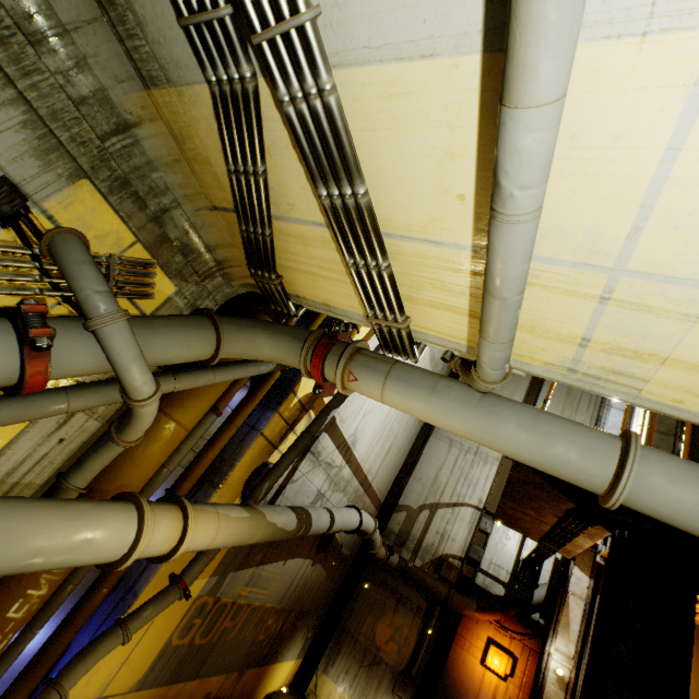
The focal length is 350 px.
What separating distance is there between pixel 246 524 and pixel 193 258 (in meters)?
3.36

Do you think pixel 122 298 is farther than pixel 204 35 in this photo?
Yes

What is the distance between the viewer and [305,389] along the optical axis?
6.84 meters

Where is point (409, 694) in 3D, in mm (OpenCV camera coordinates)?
(1772, 10260, 10406)

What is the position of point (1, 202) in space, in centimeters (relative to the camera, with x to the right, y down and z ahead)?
(-254, -107, 255)

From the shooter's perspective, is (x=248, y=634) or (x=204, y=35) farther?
(x=248, y=634)

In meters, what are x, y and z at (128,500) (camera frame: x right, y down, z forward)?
(-2.05, 1.40, 3.24)

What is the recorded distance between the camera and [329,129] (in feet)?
6.85

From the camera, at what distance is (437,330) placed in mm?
3209

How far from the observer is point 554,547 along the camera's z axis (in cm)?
908

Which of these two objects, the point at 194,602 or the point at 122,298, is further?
the point at 194,602

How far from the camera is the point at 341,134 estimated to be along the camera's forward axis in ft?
6.73

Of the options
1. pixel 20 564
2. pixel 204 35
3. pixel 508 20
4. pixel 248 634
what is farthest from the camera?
pixel 248 634

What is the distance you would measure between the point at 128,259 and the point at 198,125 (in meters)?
1.45

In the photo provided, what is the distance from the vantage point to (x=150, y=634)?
5.30 meters

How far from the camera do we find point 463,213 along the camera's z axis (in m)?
2.18

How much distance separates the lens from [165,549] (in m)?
3.43

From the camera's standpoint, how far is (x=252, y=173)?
277 centimetres

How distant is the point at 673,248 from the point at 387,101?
1.65 meters

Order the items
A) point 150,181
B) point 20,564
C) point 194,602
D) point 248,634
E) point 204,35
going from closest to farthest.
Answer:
point 204,35
point 20,564
point 150,181
point 194,602
point 248,634

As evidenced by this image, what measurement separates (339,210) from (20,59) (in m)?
2.53

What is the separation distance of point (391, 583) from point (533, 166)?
46.3ft

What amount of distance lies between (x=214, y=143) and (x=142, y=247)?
1.37m
